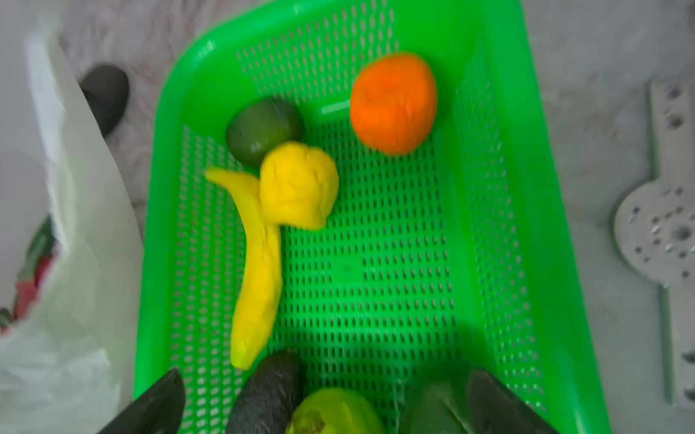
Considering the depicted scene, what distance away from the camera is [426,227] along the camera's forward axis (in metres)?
0.244

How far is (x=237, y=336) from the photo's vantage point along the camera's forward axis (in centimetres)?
23.2

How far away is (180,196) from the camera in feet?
0.734

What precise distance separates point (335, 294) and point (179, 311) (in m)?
0.125

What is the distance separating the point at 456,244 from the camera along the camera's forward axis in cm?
23.5

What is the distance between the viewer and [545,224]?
13.9cm

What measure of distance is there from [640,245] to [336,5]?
0.255 m

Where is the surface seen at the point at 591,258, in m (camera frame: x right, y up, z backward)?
(0.168, -0.027, -0.213)

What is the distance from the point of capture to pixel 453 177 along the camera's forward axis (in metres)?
0.244

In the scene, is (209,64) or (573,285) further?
(209,64)

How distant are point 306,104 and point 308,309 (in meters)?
0.182

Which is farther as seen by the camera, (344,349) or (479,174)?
(344,349)

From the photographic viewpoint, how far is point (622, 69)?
227 mm

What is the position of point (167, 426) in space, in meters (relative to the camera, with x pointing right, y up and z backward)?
(-0.053, -0.058, -0.081)

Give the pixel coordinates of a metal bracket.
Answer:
(679, 236)

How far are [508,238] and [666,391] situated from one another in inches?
5.66

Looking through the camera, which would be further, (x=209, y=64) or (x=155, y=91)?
(x=155, y=91)

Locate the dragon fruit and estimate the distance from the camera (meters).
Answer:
(31, 276), 0.258 meters

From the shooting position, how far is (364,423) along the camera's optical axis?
18.6 centimetres
